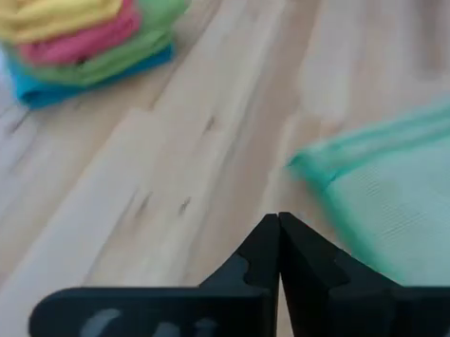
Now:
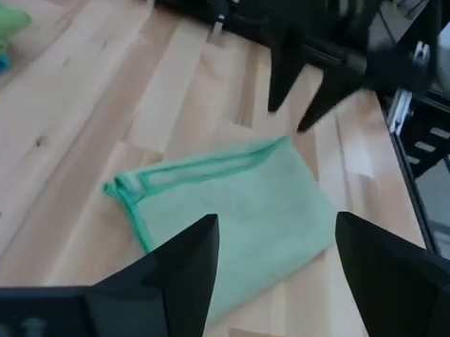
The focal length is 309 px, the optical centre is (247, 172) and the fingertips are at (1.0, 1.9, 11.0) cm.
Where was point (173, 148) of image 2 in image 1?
[352, 116]
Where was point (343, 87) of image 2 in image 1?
out of view
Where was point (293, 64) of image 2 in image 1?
out of view
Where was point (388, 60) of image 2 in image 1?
out of view
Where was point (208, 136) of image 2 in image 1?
[393, 96]
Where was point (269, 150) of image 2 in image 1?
out of view
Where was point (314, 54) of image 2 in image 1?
out of view
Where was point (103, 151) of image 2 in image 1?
[274, 127]
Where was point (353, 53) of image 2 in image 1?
out of view
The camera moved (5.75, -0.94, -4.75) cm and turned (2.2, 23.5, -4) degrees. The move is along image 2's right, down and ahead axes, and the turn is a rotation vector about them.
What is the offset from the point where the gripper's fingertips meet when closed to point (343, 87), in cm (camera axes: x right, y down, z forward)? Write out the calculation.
Same point in image 1: out of view, so can't triangulate
Depth by eye: about 27.3 cm
Right of the camera = (x - centre x) * depth / focal length = (343 - 247) * 27.3 / 309 = 8.5 cm
Down from the camera = (y - centre y) * depth / focal length = (87 - 172) * 27.3 / 309 = -7.5 cm
From the fingertips = (right, down, depth) - fingertips = (8.5, -7.5, 27.3) - (1.0, 1.9, 11.0) = (7.5, -9.4, 16.3) cm
Between the fingers? no
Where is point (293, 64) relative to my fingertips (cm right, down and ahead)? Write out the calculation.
Same point in image 1: out of view, so can't triangulate
Depth by eye: about 29.3 cm
Right of the camera: about 4.4 cm
Down from the camera: about -10.4 cm
From the fingertips = (right, down, depth) - fingertips = (4.4, -10.4, 29.3) - (1.0, 1.9, 11.0) = (3.4, -12.3, 18.3) cm
Between the fingers? no
